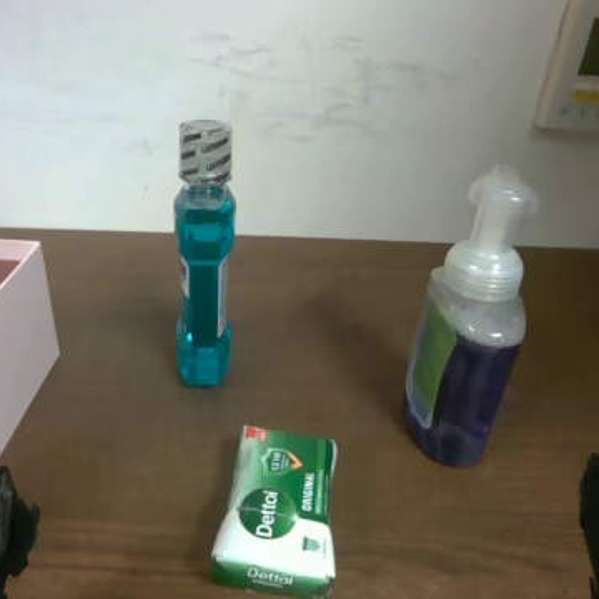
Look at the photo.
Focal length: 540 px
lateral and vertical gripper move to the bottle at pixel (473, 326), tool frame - right by 10.5 cm, down by 6.6 cm
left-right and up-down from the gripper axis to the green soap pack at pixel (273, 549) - left by 0.3 cm, down by 13.3 cm
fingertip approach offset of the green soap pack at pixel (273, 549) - 10.2 cm
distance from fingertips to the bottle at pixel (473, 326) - 22.7 cm
